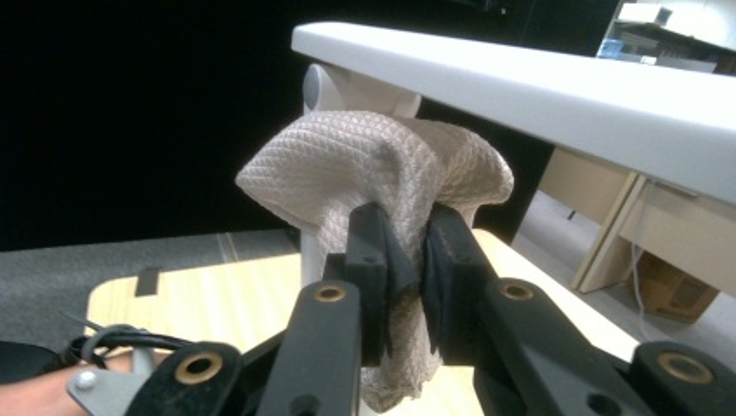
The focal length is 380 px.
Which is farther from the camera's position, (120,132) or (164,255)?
(164,255)

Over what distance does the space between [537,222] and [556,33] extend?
1.326 m

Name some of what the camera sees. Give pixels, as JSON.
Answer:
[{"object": "woven beige cloth", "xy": [374, 174]}]

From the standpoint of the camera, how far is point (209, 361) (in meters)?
0.058

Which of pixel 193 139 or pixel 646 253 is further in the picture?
pixel 646 253

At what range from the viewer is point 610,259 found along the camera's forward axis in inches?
66.95

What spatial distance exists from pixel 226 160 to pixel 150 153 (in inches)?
8.19

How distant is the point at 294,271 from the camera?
1.611ft

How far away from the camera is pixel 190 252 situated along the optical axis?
4.487ft

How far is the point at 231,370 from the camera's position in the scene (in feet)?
0.182

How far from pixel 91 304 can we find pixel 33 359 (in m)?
0.121

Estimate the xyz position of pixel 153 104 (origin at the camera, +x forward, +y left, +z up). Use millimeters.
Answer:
(1008, 574, 277)

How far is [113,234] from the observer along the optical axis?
115.2 centimetres

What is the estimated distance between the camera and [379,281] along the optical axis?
7.3 cm

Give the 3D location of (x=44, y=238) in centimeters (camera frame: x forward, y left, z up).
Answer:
(108.1, 93.3, -8.8)

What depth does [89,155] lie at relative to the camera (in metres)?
1.011

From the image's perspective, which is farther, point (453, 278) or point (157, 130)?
point (157, 130)

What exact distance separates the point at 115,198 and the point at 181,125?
29.5 cm
